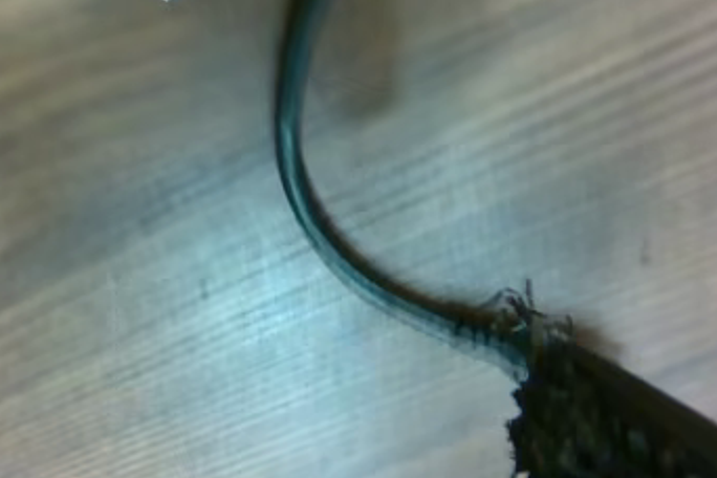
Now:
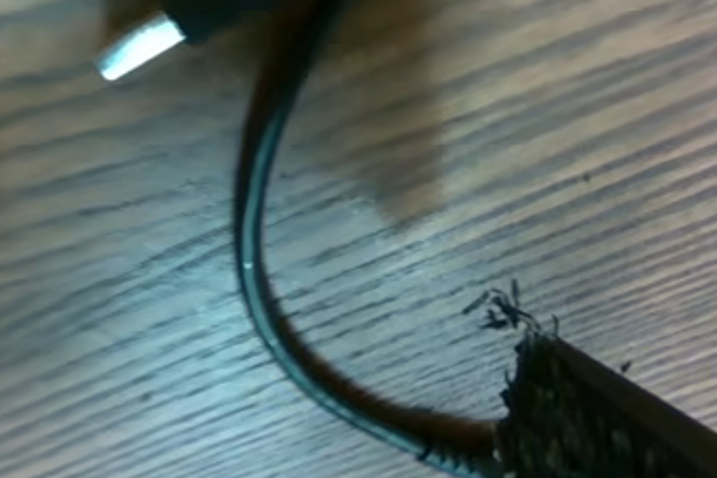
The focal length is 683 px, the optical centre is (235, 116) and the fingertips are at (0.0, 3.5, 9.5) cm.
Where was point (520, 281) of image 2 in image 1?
[543, 181]
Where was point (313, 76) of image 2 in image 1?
out of view
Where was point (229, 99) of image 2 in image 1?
[264, 17]
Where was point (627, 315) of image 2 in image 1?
[647, 211]
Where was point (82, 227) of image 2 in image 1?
[143, 139]
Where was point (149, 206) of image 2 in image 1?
[199, 119]
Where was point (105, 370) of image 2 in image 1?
[169, 270]
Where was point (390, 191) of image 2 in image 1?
[418, 98]
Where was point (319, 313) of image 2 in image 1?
[358, 214]
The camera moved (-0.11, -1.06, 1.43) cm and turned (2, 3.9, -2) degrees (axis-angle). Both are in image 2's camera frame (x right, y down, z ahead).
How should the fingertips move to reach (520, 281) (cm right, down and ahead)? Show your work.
Match in image 1: (543, 181)
Lens distortion: small
With the camera's turn undone = (543, 181) rotated by (-2, -3.9, 2) degrees = (487, 213)
Shift in y = 213 − 281 = -68 px
Pixels from centre = 213 − 116 = 97 px
Depth = (focal length × move down − pixels from centre × move ahead) ÷ shift = (683 × (-1.06) − 97 × 1.43) ÷ (-68) = (-723.98 − 138.71) ÷ (-68) = -862.69 ÷ (-68) = 12.7 cm
Right of the camera = (x − centre x) × depth ÷ focal length = (520 − 235) × 12.7 ÷ 683 = 5.3 cm
Down from the camera = (y − centre y) × depth ÷ focal length = (281 − 116) × 12.7 ÷ 683 = 3.1 cm
From the fingertips = (right, down, depth) − fingertips = (5.3, 3.1, 12.7) − (0.0, 3.5, 9.5) = (5.3, -0.4, 3.2) cm
Between the fingers? no
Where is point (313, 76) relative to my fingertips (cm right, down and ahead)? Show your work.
Match in image 1: out of view, so can't triangulate
Estimated depth ≈ 10.6 cm
Right of the camera = (x − centre x) × depth ÷ focal length = (313 − 235) × 10.6 ÷ 683 = 1.2 cm
Down from the camera = (y − centre y) × depth ÷ focal length = (76 − 116) × 10.6 ÷ 683 = -0.6 cm
From the fingertips = (right, down, depth) − fingertips = (1.2, -0.6, 10.6) − (0.0, 3.5, 9.5) = (1.2, -4.1, 1.1) cm
Between the fingers? no
